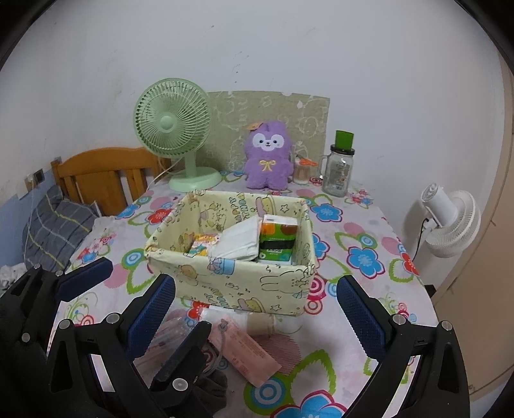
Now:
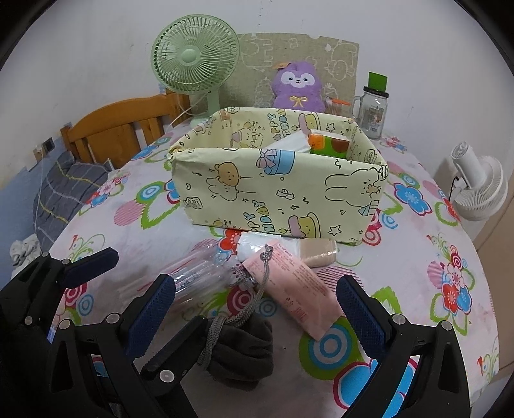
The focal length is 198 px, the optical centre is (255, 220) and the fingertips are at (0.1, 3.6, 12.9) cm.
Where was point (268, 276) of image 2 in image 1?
[221, 342]
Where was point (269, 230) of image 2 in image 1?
[224, 305]
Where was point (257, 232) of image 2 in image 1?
[216, 306]
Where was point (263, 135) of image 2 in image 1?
[226, 215]
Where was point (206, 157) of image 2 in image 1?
[172, 259]
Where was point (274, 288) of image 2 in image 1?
[225, 351]
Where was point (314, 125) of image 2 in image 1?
[269, 207]
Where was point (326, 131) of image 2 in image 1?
[279, 215]
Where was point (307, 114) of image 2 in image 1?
[263, 198]
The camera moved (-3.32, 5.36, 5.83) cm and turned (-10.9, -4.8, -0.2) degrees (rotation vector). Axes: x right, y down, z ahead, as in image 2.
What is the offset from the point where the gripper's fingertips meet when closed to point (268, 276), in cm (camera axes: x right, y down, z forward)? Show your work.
Match in image 1: (221, 342)
Lens distortion: too large to triangulate
Depth by eye ≈ 16.0 cm
Right of the camera = (x − centre x) × depth / focal length = (268 − 255) × 16.0 / 198 = 1.1 cm
Down from the camera = (y − centre y) × depth / focal length = (276 − 220) × 16.0 / 198 = 4.5 cm
From the fingertips = (right, down, depth) − fingertips = (1.1, 4.5, 16.0) − (0.1, 3.6, 12.9) = (1.0, 0.9, 3.1) cm
Between the fingers? no
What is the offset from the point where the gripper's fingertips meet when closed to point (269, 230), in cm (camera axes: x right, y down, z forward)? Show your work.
Match in image 1: (224, 305)
Lens distortion: too large to triangulate
Depth by eye ≈ 20.3 cm
Right of the camera = (x − centre x) × depth / focal length = (269 − 255) × 20.3 / 198 = 1.4 cm
Down from the camera = (y − centre y) × depth / focal length = (230 − 220) × 20.3 / 198 = 1.0 cm
From the fingertips = (right, down, depth) − fingertips = (1.4, 1.0, 20.3) − (0.1, 3.6, 12.9) = (1.3, -2.6, 7.4) cm
Between the fingers? no
